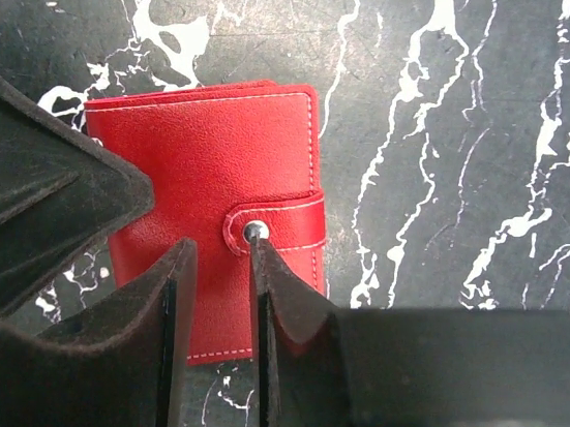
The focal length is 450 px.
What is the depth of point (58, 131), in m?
0.119
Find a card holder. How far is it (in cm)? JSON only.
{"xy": [218, 164], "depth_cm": 16.2}
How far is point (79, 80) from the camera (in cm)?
16.4
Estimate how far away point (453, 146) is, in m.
0.184
